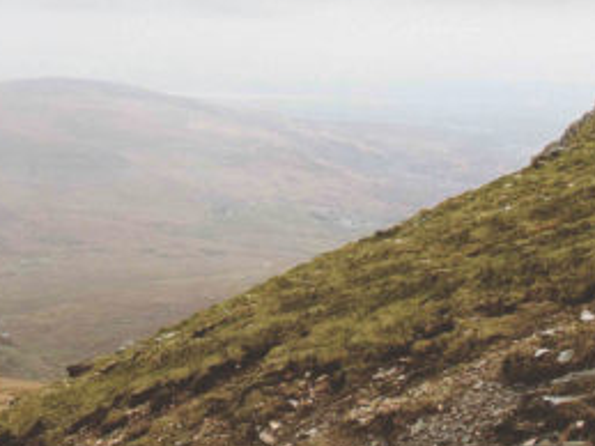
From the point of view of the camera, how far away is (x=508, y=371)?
26.9 meters

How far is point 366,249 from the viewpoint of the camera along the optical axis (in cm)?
5936

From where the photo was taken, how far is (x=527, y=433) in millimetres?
22886

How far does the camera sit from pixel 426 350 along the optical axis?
32.6 meters

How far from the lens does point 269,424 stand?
1234 inches

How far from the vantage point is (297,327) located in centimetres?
4159

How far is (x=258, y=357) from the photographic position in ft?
129

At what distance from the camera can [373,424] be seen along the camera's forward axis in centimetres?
2732

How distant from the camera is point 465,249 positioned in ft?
155

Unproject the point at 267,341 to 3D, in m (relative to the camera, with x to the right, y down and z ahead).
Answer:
(-1.53, 5.05, 40.62)
